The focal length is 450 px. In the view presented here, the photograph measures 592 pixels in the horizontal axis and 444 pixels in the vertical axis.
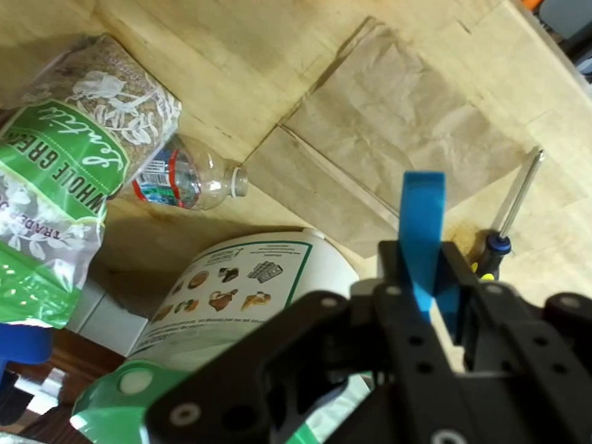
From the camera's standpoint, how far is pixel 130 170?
1.096 ft

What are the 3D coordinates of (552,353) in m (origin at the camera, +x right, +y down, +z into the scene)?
(0.053, 0.027, 0.089)

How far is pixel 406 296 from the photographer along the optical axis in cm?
12.2

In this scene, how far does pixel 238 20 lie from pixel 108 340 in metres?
0.523

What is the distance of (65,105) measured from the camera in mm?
302

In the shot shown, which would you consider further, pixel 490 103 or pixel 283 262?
pixel 283 262

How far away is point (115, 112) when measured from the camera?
12.65 inches

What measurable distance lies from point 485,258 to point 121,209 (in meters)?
0.377

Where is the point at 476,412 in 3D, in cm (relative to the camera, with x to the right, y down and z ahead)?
(3.4, 3.6, 8.3)

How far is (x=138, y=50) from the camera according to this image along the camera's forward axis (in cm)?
36.0

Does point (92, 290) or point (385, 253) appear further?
point (92, 290)

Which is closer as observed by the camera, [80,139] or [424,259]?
[424,259]

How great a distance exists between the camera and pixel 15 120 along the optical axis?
11.35 inches

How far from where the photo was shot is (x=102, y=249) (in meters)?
0.574

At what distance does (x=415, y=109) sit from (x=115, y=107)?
0.699 ft

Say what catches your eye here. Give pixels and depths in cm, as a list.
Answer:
- screwdriver (512, 216): 37.9 cm
- bottle (194, 179): 39.2 cm
- paper bag (410, 124): 34.4 cm

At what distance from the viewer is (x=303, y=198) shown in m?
0.426

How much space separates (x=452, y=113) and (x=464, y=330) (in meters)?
0.239
